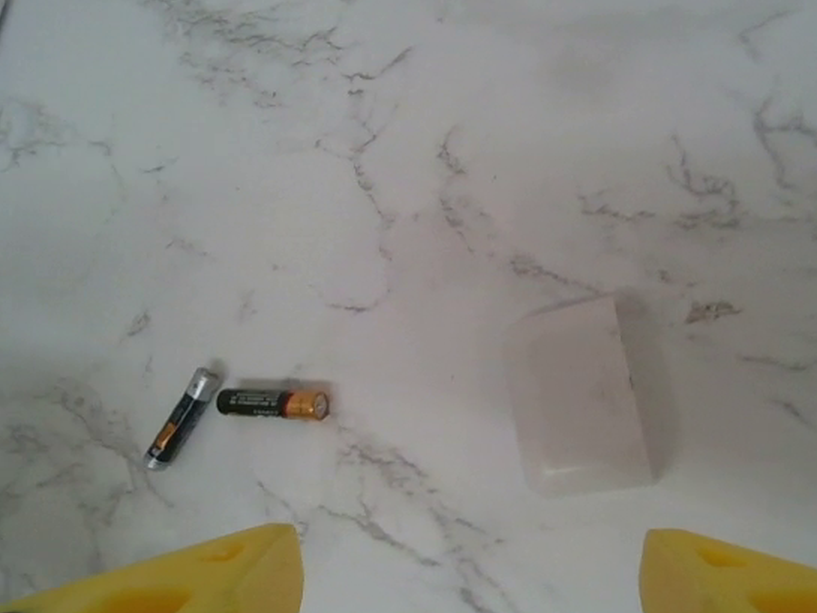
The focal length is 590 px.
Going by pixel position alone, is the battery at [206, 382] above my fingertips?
yes
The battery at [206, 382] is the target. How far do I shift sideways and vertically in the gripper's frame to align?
left: 10.1 cm, down: 4.0 cm
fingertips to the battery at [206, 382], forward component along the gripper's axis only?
12.3 cm
